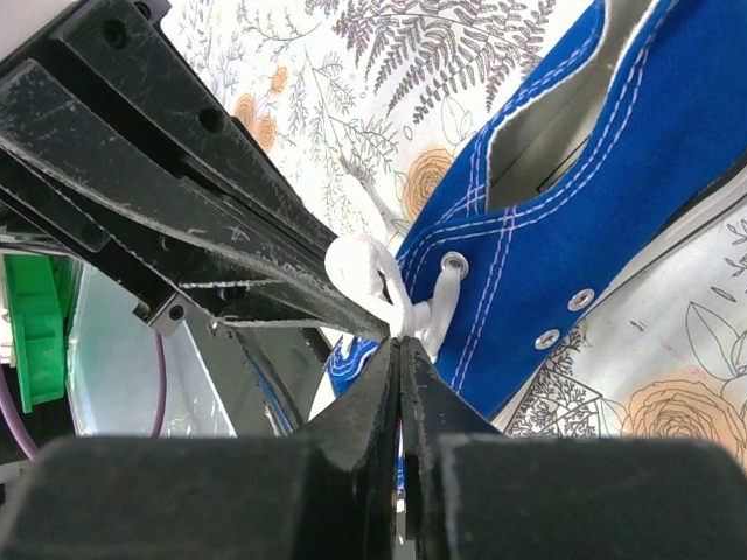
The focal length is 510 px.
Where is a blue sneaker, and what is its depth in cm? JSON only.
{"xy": [644, 128], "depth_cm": 11.4}
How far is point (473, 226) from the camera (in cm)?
15.0
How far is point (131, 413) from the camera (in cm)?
58.5
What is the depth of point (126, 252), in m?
0.183
